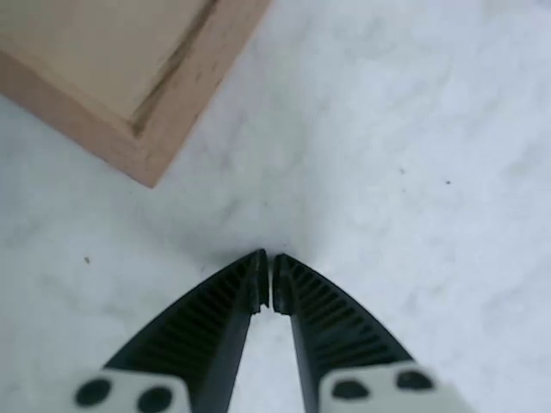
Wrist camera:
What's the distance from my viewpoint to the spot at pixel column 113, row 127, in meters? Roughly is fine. Somewhere near 0.10 m.
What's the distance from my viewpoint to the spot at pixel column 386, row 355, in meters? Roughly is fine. Somewhere near 0.08 m.
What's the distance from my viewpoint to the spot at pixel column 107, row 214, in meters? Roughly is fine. Somewhere near 0.11 m.
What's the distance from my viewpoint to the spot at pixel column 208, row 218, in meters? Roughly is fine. Somewhere near 0.11 m.
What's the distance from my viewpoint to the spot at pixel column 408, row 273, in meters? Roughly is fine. Somewhere near 0.12 m.
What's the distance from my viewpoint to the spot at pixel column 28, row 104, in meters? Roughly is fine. Somewhere near 0.09 m.
